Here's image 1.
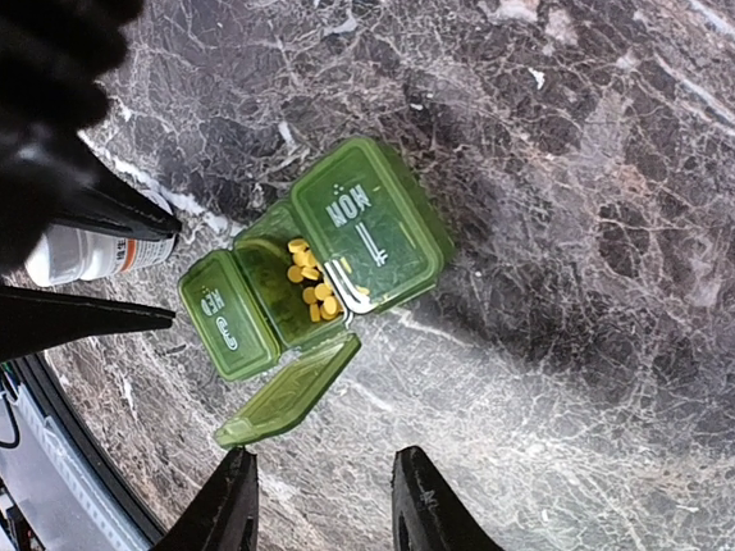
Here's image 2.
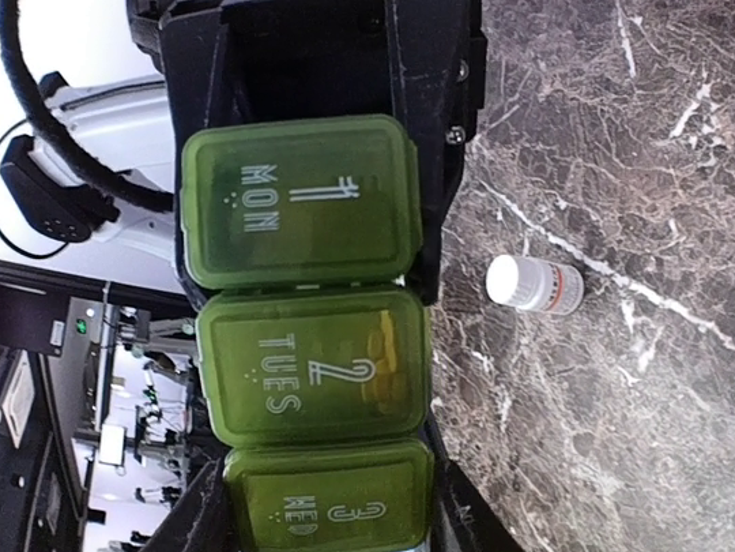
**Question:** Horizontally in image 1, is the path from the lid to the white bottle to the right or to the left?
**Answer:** Left

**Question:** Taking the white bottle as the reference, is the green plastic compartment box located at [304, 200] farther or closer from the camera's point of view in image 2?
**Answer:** Closer

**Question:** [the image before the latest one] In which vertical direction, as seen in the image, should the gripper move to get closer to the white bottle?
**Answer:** Up

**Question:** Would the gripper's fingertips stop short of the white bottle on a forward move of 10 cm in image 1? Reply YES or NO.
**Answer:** NO

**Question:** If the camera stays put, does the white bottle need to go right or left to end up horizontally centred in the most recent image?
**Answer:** Left

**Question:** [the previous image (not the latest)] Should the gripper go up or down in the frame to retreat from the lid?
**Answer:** Down

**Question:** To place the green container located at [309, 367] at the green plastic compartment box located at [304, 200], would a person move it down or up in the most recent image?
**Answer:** Up

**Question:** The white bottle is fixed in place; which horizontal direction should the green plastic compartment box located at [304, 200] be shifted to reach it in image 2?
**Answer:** Right

